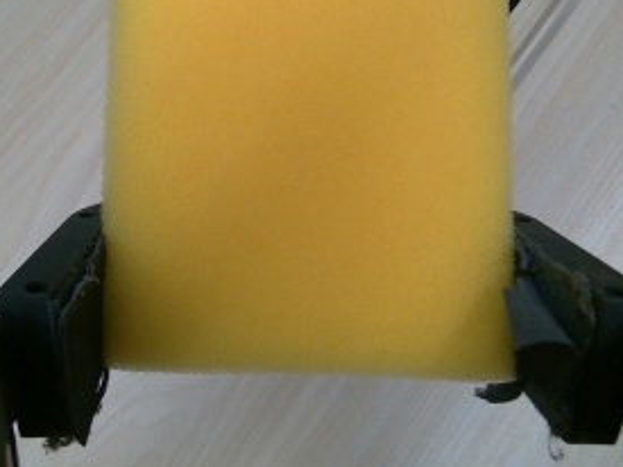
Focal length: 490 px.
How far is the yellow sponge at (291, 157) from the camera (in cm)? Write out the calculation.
True span ≈ 6.8 cm
Edges: (107, 157), (508, 157)
Span in pixels = 508 - 107 = 401 px
Distance = focal length · true span / span in pixels = 490 · 6.8 / 401 = 8.3 cm
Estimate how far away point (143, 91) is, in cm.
8.3
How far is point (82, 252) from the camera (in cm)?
7.8
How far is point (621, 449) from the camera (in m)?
0.19
